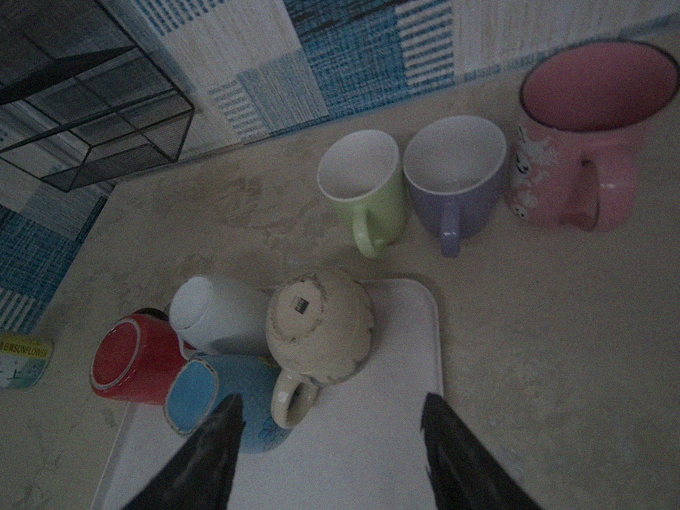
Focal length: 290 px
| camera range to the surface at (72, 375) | 453 mm |
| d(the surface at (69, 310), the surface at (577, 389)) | 773 mm |
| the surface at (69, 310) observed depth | 538 mm |
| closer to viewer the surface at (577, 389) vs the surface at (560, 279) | The surface at (577, 389) |
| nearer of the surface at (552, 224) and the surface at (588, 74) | The surface at (588, 74) |
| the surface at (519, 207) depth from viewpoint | 285 mm |
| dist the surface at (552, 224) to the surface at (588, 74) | 115 mm |
